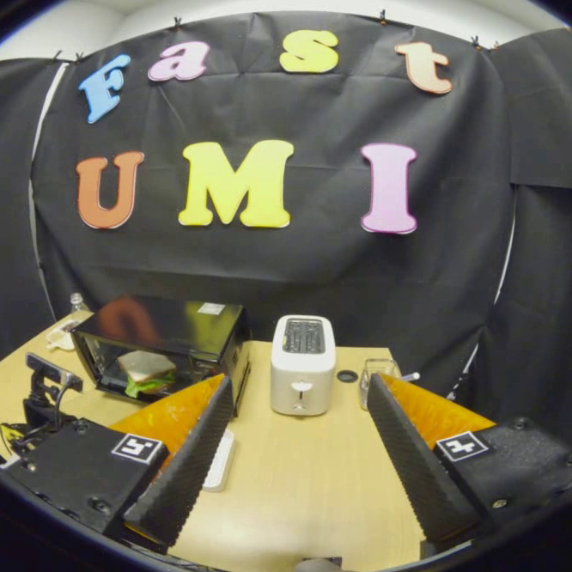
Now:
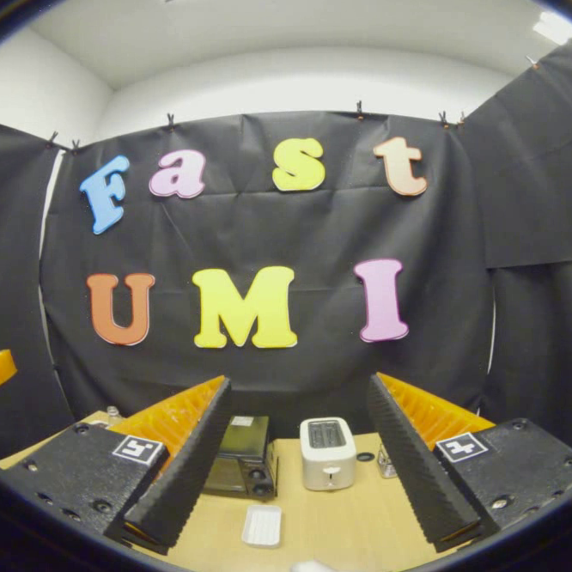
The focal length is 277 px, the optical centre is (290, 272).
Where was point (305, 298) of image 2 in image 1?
[303, 175]
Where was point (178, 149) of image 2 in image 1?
[182, 42]
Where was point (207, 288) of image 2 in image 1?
[197, 161]
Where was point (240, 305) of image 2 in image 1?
[230, 178]
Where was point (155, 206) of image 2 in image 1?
[152, 90]
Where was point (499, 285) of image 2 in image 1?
[521, 204]
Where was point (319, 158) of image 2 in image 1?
[332, 47]
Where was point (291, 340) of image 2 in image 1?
[283, 220]
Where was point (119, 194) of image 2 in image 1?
[117, 85]
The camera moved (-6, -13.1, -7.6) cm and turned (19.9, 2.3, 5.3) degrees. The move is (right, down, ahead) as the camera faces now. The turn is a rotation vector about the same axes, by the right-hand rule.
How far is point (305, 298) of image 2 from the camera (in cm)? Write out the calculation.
In image 1: (303, 175)
Lens distortion: too large to triangulate
Depth ≈ 89.7 cm
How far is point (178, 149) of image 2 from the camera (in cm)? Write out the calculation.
In image 1: (182, 42)
Lens distortion: too large to triangulate
Depth ≈ 98.9 cm
